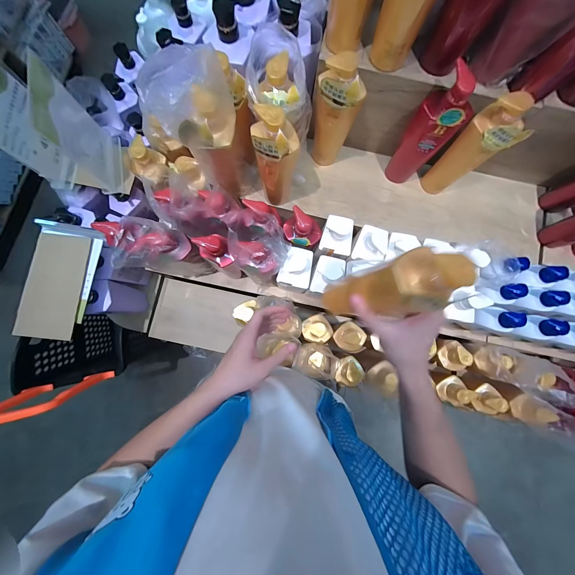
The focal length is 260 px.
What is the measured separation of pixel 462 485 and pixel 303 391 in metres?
0.26

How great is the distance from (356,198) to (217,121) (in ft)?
1.19

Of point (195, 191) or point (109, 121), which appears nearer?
point (195, 191)

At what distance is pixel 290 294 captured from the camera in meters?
0.74

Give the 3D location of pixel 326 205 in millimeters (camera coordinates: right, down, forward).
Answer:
(95, -198, 631)

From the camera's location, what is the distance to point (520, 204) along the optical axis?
0.62 m

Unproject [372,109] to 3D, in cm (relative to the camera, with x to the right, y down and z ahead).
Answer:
(17.0, -35.7, 52.0)

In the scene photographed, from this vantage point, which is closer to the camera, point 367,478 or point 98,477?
point 367,478

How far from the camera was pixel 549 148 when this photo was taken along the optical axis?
539mm

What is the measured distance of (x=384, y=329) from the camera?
0.34m

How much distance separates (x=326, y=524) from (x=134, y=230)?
0.56 meters

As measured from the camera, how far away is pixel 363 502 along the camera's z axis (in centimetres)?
23.7

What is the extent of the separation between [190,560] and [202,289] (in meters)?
0.73

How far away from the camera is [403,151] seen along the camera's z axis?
560 mm

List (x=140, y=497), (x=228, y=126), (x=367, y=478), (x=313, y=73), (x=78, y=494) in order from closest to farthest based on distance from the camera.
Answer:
1. (x=140, y=497)
2. (x=367, y=478)
3. (x=78, y=494)
4. (x=228, y=126)
5. (x=313, y=73)

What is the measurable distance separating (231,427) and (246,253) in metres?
0.30

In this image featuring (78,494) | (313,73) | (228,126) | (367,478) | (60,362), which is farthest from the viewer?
(60,362)

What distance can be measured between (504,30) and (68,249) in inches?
36.46

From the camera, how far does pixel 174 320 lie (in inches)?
33.76

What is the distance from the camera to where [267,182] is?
0.53m

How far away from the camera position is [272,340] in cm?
63.6

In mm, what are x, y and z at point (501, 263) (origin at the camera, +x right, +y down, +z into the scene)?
(443, -49, 537)

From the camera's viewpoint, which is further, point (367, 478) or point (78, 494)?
point (78, 494)
